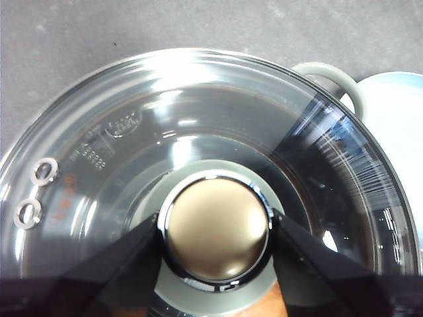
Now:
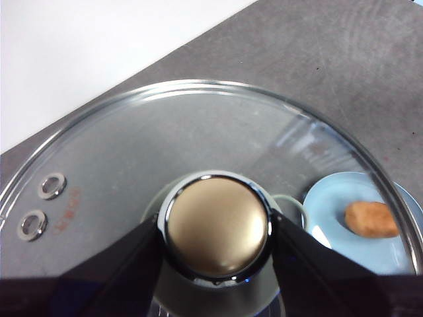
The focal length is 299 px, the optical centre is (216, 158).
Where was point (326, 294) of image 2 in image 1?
on the gripper
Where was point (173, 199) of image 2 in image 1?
moved
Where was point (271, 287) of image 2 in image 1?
moved
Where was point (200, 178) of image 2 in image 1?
moved
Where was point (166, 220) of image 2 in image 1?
moved
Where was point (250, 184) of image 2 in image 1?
moved
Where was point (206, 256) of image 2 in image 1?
moved
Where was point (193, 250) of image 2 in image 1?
moved
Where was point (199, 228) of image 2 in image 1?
moved
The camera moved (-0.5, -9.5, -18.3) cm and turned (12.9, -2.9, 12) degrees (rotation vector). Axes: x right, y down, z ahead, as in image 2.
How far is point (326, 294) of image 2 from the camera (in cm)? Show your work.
Same point in image 1: it moves with the camera, so can't triangulate
Depth: about 7.6 cm
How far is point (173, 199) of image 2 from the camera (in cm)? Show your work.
Same point in image 1: it moved, so can't triangulate
Depth: about 11.1 cm
